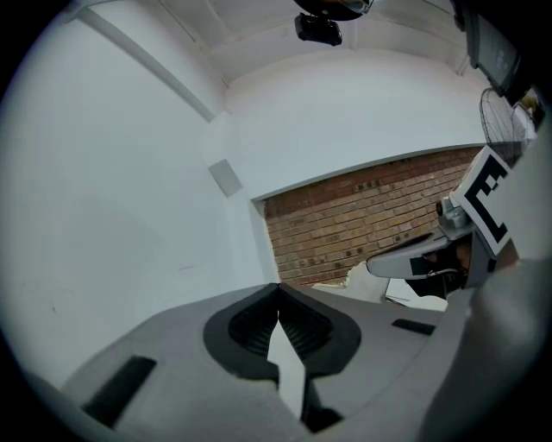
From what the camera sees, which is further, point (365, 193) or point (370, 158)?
point (365, 193)

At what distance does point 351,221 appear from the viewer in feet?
2.638

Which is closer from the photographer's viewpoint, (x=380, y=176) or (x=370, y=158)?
(x=370, y=158)

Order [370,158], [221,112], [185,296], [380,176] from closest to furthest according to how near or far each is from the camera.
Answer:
1. [185,296]
2. [370,158]
3. [380,176]
4. [221,112]

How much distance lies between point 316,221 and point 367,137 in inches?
26.75

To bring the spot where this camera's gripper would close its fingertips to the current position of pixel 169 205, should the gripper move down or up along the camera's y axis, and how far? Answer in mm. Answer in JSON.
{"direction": "up", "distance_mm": 112}

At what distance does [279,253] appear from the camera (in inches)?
36.64

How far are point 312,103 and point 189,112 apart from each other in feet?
2.995

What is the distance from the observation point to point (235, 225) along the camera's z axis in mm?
809

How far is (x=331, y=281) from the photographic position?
80.1 cm

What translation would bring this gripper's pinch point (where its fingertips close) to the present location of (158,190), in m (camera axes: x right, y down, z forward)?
(-0.474, -0.172, 0.294)

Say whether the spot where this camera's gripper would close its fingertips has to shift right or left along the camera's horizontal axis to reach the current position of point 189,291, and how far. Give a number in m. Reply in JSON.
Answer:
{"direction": "left", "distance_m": 0.349}

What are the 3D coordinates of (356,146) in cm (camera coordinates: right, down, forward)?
(51.9, -47.8, 69.6)

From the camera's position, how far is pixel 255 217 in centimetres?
87.4

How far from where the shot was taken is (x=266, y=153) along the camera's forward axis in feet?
2.819

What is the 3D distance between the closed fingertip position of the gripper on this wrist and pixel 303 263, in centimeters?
82.3

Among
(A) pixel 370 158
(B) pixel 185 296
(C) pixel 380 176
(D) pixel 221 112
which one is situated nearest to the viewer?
(B) pixel 185 296

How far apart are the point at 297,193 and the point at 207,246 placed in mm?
682

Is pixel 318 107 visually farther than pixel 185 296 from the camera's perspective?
Yes

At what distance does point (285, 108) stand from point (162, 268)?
1276 mm

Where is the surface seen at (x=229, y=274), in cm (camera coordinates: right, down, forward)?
(-25.9, 30.6, 67.4)

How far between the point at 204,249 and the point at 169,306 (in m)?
0.295

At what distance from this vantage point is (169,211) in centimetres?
44.0

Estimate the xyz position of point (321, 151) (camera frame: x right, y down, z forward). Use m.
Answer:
(0.290, -0.444, 0.758)

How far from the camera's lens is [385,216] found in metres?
0.734

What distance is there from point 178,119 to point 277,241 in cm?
103.1

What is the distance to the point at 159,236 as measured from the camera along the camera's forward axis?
1.239ft
